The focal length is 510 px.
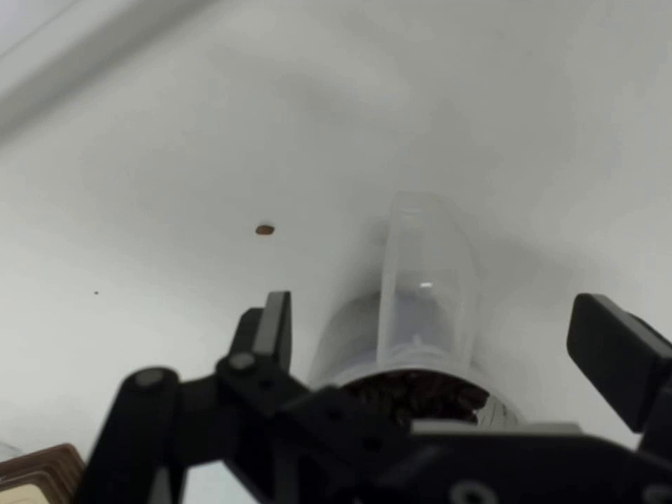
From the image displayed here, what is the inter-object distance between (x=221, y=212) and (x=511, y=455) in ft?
0.583

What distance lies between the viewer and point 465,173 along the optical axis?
0.228 m

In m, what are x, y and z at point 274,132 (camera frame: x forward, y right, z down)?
(0.226, -0.027, -0.053)

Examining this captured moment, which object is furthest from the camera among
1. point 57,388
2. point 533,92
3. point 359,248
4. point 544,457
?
point 57,388

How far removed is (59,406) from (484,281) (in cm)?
23.2

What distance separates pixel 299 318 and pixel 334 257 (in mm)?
37

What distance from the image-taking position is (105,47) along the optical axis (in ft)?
0.693

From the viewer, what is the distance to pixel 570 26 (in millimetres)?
207

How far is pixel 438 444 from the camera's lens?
93 millimetres

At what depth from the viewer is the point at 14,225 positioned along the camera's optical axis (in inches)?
9.64

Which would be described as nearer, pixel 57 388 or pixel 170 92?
pixel 170 92

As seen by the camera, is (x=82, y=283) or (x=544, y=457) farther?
(x=82, y=283)

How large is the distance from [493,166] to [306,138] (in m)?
0.083

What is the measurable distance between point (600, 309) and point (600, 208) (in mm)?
103

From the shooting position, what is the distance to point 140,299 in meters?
0.255

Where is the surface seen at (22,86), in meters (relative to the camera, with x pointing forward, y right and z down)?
(0.204, -0.125, -0.066)

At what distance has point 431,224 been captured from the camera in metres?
0.234

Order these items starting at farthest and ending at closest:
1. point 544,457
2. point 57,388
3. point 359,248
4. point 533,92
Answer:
point 57,388 → point 359,248 → point 533,92 → point 544,457

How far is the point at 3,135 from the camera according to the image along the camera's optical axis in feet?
0.752

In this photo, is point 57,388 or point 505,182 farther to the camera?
point 57,388

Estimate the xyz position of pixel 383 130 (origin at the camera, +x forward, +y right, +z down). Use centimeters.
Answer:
(22.4, 2.1, -5.3)

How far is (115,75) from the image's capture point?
222 mm

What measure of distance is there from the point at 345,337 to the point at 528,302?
3.49 inches
